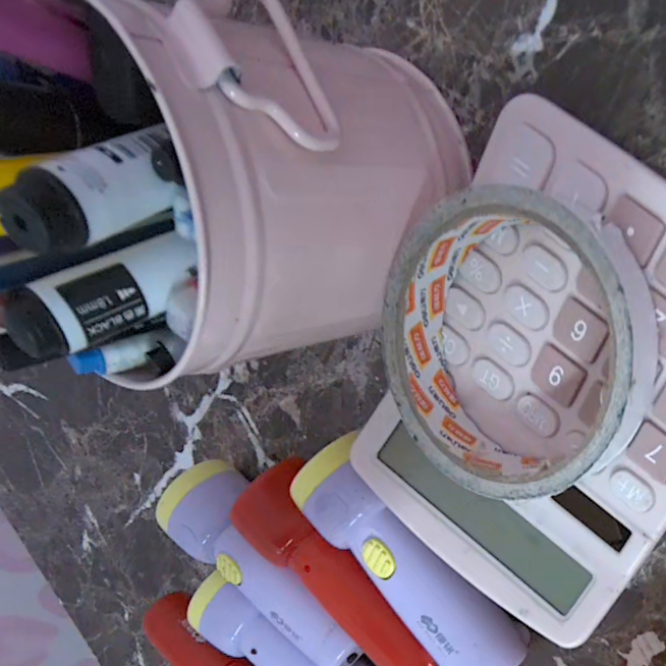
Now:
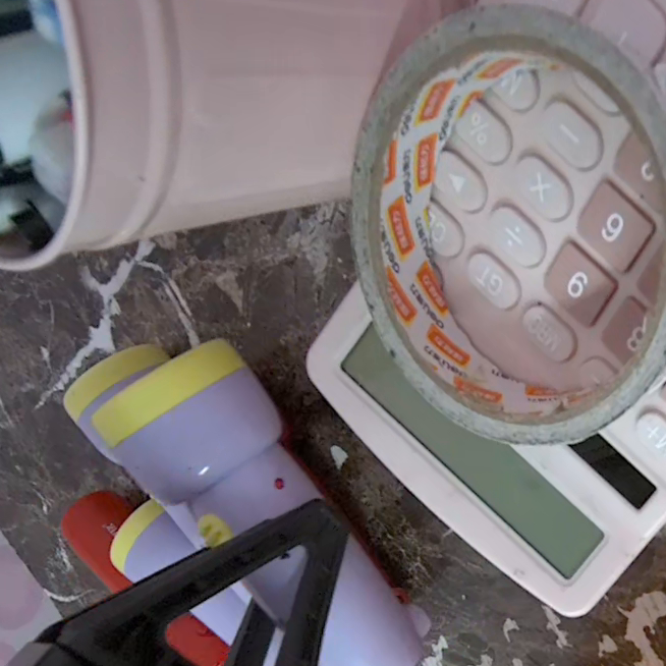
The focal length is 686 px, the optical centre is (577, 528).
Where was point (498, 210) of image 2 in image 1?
[493, 326]
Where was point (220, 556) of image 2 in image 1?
moved
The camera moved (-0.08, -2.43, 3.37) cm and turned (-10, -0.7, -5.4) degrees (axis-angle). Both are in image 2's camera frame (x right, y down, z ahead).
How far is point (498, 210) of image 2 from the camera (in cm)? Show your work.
Match in image 1: (493, 326)
Lens distortion: small, but non-square pixels can throw off triangulation
Estimated depth ≈ 19.0 cm
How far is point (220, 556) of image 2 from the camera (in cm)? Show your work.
Match in image 1: it moved, so can't triangulate
Estimated depth ≈ 21.6 cm
